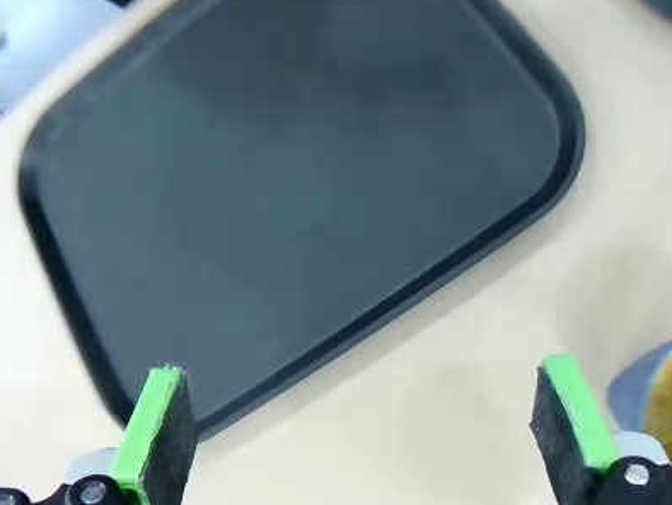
- Is the spot at (260, 422) nearer the camera than the spot at (33, 41) is? (yes/no)
- yes
- Is the spot at (442, 244) nearer the camera than the spot at (594, 461) is? (yes/no)
- no
- The spot at (330, 273) from the spot at (442, 244), distance in inches? No need to be exact.
- I get 3 inches.
- The spot at (355, 340) — depth in inches? No need to be exact.
- I'd estimate 13 inches.
